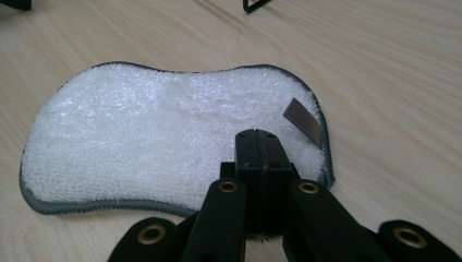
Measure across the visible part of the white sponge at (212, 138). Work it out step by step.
True size ≈ 17.1 cm
Edge pixels: (29, 137), (327, 140)
Size in the image = √((327 − 29)² + (140 − 137)²) = 298 px
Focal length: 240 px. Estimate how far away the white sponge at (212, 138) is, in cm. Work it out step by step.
Distance from the camera = focal length × true size / size in the image = 240 × 17.1 / 298 = 13.8 cm
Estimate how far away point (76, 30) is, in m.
0.201
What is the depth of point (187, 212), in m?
0.095
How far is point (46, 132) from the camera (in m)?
0.140
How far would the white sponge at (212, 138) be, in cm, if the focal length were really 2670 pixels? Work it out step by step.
Distance from the camera = focal length × true size / size in the image = 2670 × 17.1 / 298 = 153.2 cm
